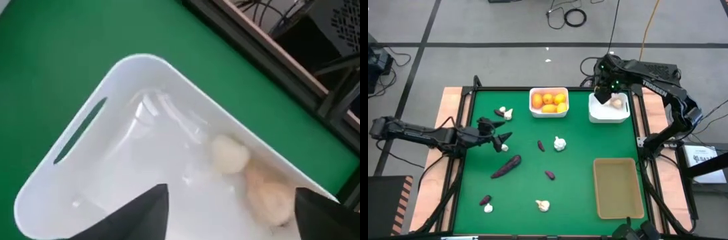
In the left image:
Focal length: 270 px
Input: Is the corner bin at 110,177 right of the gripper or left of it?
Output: Left.
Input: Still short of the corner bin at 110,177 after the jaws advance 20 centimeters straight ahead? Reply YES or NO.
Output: NO.
